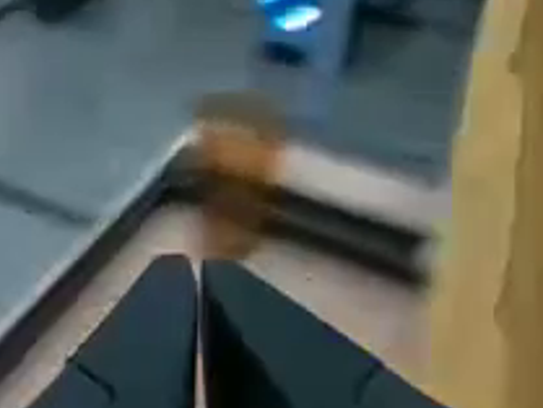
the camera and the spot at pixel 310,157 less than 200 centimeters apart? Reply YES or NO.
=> YES
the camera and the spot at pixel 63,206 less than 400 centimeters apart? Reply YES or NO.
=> YES
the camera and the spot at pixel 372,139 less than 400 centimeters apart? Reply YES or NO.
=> YES
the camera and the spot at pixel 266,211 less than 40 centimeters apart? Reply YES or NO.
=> NO
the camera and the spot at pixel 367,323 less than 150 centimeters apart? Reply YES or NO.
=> YES
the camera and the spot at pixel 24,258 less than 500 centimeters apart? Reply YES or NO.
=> YES
